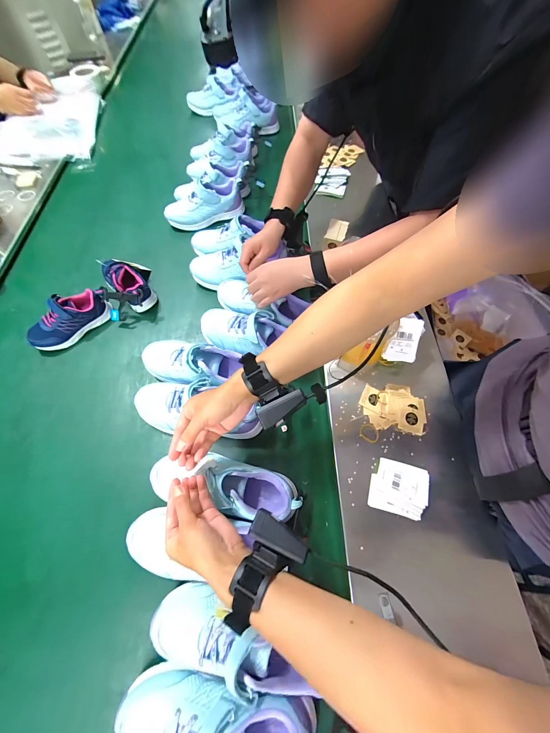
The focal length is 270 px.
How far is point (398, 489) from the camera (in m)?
0.43
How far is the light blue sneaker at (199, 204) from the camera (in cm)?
75.4
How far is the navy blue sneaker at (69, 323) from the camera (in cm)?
59.7
